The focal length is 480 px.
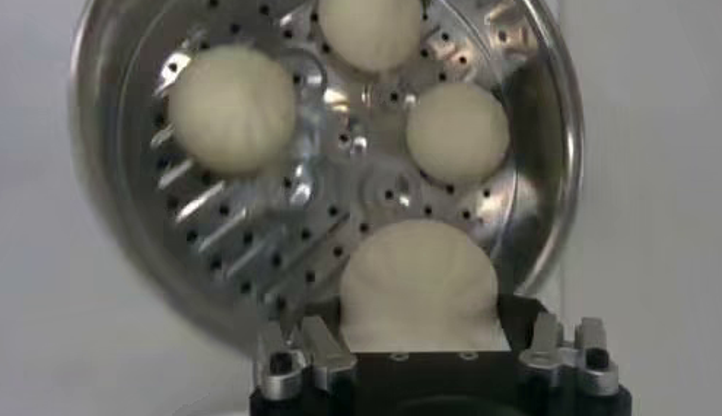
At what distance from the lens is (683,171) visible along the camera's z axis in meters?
0.53

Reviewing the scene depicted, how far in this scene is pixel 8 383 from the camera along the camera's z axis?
0.40 m

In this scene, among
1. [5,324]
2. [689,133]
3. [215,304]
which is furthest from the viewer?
[689,133]

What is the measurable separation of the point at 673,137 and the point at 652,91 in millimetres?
60

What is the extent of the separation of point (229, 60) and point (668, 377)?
520 millimetres

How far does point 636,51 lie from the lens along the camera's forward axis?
1.748 ft

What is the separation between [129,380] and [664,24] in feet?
2.25

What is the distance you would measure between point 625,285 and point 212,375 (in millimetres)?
429

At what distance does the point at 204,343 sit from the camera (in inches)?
17.26

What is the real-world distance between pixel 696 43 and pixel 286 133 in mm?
554

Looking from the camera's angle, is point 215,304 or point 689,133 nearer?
point 215,304

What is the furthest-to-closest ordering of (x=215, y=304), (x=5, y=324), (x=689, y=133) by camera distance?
1. (x=689, y=133)
2. (x=5, y=324)
3. (x=215, y=304)

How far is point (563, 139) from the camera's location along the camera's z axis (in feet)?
1.05

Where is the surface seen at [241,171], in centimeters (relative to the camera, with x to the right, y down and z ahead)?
(-7.4, -2.3, 30.8)

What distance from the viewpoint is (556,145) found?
325 millimetres

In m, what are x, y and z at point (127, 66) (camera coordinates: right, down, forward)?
(-0.140, -0.085, 0.298)

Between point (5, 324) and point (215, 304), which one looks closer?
point (215, 304)

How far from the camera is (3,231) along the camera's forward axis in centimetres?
41.4

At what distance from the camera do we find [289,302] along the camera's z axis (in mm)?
323

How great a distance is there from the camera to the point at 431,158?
12.81 inches

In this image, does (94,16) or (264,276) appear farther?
(264,276)

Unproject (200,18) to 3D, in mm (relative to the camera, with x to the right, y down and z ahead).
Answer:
(-105, -125, 323)

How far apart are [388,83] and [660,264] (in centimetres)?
39.1
